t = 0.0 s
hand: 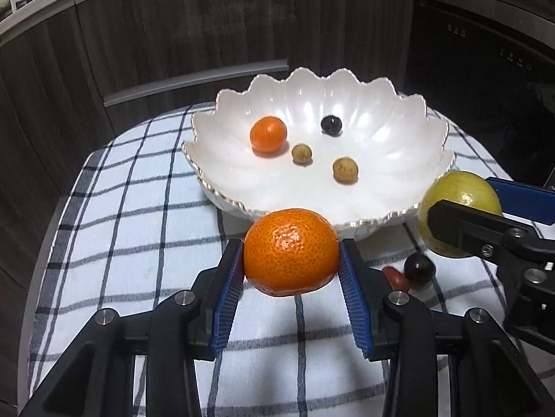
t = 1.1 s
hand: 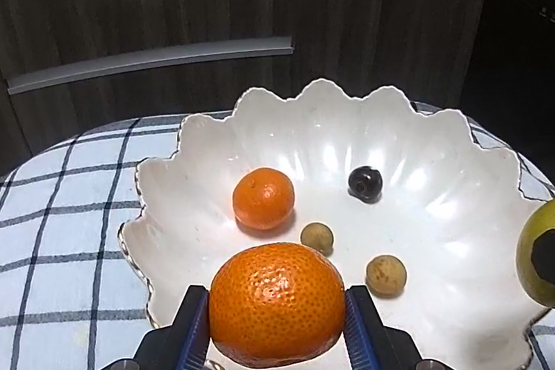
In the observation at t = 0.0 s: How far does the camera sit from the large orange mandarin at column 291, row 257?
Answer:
104 millimetres
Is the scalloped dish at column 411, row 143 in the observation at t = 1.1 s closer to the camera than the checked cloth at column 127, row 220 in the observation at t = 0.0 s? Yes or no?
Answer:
No
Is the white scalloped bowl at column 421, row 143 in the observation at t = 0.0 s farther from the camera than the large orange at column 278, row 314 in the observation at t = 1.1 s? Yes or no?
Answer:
Yes
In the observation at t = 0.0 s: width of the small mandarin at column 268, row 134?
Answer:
43 millimetres
